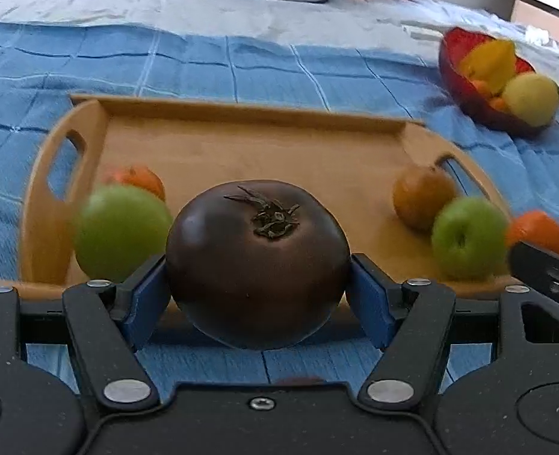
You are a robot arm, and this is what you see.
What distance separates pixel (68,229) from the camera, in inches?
around 10.7 inches

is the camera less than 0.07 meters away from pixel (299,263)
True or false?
false

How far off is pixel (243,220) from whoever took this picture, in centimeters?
around 13.6 centimeters

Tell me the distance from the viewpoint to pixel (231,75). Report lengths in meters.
around 0.529 meters

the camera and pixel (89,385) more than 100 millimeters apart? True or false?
false

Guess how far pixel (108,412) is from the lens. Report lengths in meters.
around 0.059 meters

